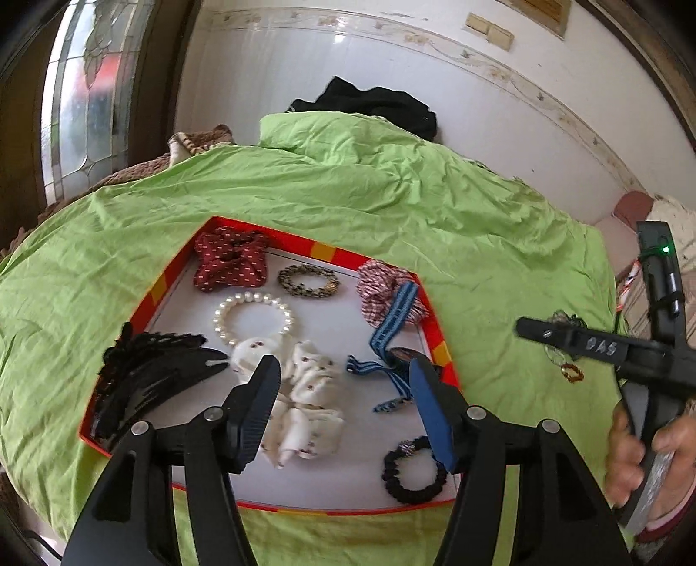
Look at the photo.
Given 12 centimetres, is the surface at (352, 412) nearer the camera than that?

No.

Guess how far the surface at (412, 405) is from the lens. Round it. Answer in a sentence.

I'd estimate 21 centimetres.

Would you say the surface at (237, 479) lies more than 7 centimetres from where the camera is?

Yes.

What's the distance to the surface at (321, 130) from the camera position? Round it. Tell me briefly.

Depth: 54 centimetres.

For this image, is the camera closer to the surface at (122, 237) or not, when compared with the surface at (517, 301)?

Yes.

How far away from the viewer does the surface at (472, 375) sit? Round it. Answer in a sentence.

Its depth is about 26 centimetres.

